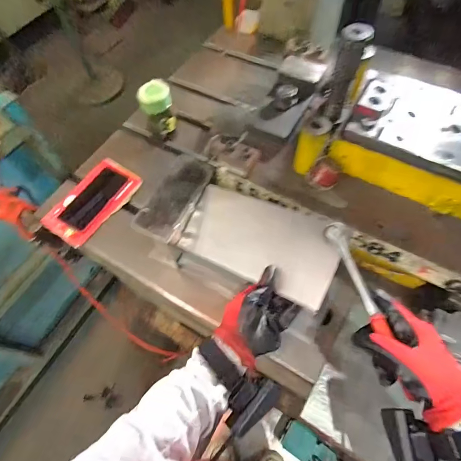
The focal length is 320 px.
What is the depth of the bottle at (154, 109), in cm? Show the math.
Endpoints: (147, 81), (168, 139)
Real size ~ 14.0 cm
Apparent size = sqrt((168 - 147)**2 + (139 - 81)**2) = 62 px
Distance from the camera = focal length * real size / apparent size = 320 * 14.0 / 62 = 72.3 cm
